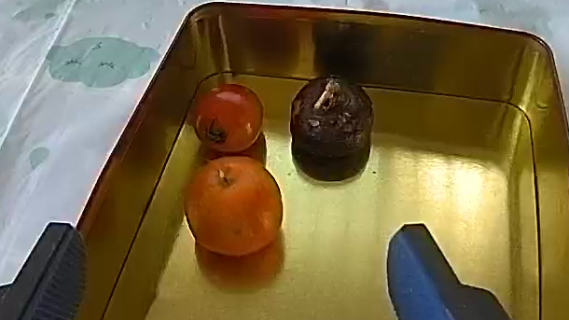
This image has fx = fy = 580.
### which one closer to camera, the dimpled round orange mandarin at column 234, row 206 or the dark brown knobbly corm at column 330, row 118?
The dimpled round orange mandarin

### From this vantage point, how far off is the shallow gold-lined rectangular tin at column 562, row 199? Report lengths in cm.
Approximately 19.5 cm

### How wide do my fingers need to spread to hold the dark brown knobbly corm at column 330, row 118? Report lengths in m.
Approximately 0.038 m

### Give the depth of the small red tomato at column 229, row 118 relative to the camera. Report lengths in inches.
Approximately 10.2 in

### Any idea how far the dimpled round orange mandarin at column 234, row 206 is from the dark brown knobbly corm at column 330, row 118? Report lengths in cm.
Approximately 6.5 cm

